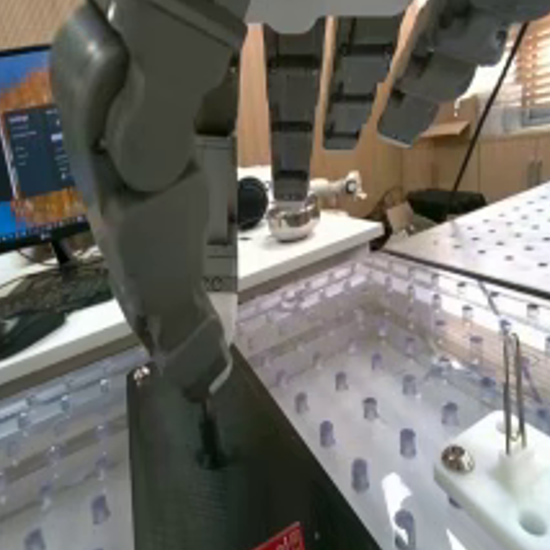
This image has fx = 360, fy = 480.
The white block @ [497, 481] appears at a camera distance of 0.12 meters.
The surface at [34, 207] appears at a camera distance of 0.80 meters.
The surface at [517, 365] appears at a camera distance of 0.12 meters.
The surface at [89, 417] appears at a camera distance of 0.21 meters.
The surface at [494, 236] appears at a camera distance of 0.34 meters.
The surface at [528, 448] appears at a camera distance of 0.12 meters.
